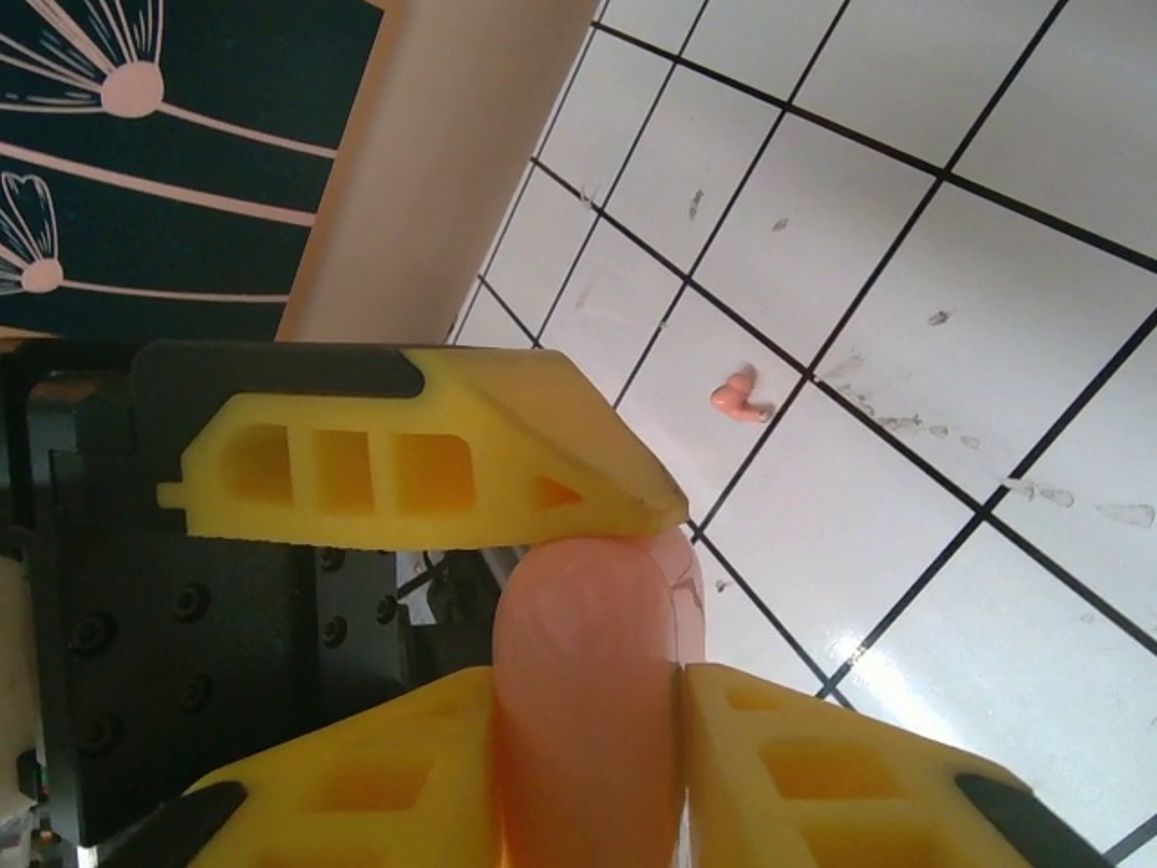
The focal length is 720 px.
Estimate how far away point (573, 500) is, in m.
0.088
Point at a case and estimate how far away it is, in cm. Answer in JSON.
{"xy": [579, 724], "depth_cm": 7.8}
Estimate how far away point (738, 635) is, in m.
0.351
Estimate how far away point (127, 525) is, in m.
0.099
